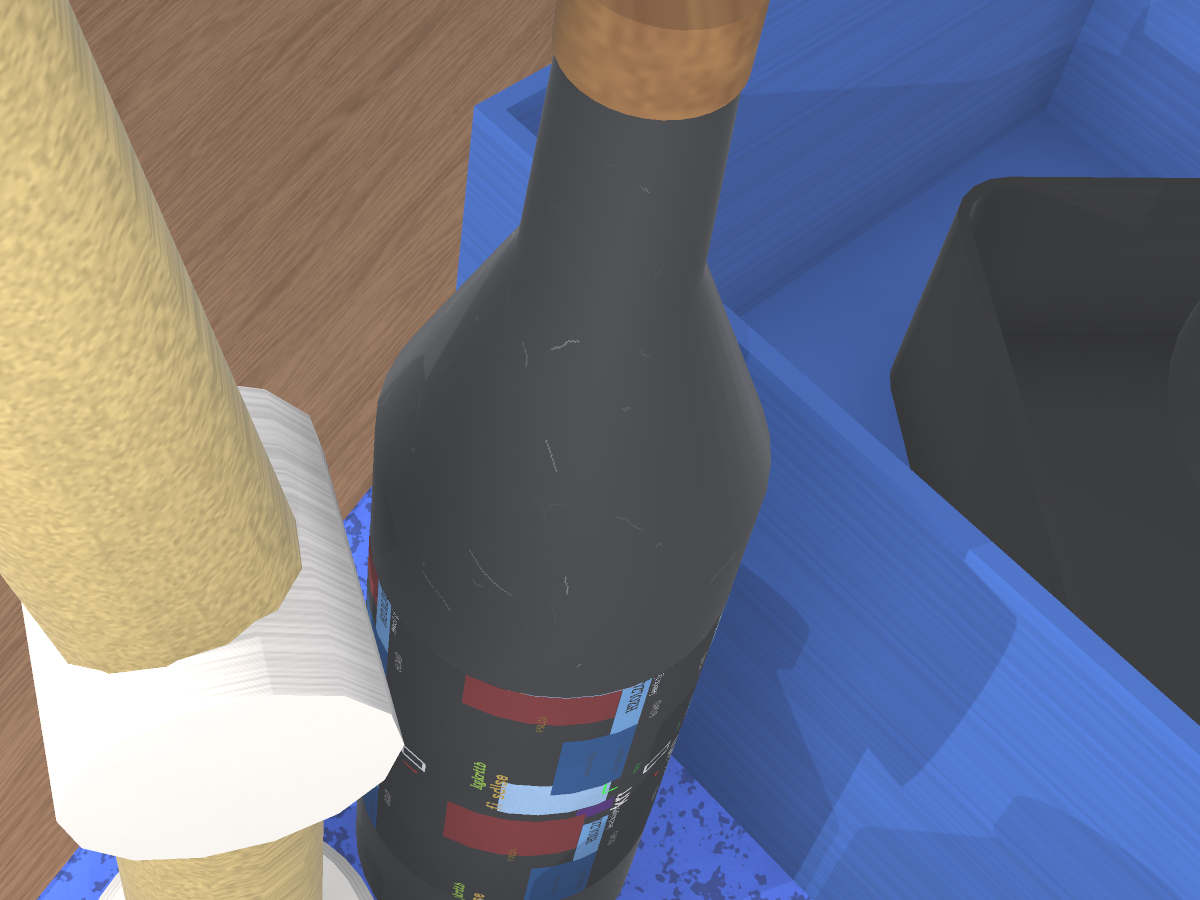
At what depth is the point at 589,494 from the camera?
1.039 feet

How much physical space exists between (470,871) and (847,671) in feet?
0.329

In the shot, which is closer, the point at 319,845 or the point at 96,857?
the point at 319,845

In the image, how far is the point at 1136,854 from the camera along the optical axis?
0.377 meters

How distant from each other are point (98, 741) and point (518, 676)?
99mm

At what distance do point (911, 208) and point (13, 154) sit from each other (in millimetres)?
498

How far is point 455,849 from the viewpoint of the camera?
425 millimetres

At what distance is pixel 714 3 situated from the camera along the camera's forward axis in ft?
0.829

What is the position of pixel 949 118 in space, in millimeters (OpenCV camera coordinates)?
(119, -113, 626)

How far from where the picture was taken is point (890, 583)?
39.4 centimetres

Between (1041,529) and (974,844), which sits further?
(1041,529)

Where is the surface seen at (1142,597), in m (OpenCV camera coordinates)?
(0.167, 0.045, 0.565)

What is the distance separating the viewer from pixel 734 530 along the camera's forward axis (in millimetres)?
338

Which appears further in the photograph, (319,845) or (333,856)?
(333,856)

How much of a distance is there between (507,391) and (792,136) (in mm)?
257

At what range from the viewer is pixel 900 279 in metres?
0.632

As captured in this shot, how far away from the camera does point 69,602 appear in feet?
0.841

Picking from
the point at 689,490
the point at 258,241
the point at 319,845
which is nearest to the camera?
the point at 689,490

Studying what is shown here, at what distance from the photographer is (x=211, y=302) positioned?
141.0cm

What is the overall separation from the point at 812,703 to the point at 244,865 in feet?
0.513

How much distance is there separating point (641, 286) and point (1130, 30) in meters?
0.412

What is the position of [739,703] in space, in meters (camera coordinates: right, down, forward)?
(0.036, 0.065, 0.474)

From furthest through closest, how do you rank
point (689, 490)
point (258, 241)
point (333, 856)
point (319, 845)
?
point (258, 241) > point (333, 856) > point (319, 845) > point (689, 490)
